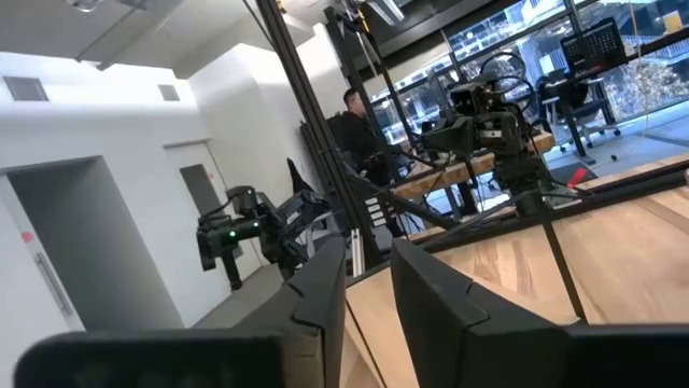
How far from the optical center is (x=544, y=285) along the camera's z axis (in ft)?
1.59

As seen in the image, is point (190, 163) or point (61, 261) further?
point (190, 163)

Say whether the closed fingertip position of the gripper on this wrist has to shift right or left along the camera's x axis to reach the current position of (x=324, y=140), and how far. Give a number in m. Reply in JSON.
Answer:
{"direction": "left", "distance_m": 0.054}

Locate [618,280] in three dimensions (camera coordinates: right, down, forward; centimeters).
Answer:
(34.0, 10.9, 43.1)

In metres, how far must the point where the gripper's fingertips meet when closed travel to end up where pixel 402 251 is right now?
0.01

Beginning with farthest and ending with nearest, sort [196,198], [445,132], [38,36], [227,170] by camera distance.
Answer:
[227,170] → [196,198] → [38,36] → [445,132]

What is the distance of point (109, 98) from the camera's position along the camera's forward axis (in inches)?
149.92

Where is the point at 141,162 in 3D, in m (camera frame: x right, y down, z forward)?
(-2.257, -0.343, 3.889)

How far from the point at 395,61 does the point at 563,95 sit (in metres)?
1.93

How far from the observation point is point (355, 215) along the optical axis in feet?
2.67

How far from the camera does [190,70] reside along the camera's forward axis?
181.59 inches

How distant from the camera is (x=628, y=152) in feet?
10.88

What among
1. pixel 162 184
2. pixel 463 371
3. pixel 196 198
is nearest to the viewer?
pixel 463 371

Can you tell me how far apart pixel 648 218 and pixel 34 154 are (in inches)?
161.43

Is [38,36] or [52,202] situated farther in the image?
[52,202]

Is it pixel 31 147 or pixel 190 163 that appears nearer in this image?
pixel 31 147

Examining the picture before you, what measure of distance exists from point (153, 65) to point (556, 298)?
498.1cm

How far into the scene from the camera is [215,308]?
405.5 cm

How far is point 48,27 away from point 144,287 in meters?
2.51

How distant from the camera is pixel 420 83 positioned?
435.7 cm

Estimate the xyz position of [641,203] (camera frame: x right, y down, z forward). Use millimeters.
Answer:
(507, 17, 594)

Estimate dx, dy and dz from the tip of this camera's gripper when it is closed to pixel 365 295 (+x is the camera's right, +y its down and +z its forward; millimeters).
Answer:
(26, 156, 490)

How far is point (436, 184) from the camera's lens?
1768 millimetres

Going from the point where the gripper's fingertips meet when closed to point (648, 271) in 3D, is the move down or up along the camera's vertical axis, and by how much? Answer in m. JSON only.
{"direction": "down", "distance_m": 0.076}

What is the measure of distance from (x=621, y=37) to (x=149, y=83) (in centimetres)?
520.5

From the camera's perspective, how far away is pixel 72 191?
3496mm

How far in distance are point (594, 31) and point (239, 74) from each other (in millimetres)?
3972
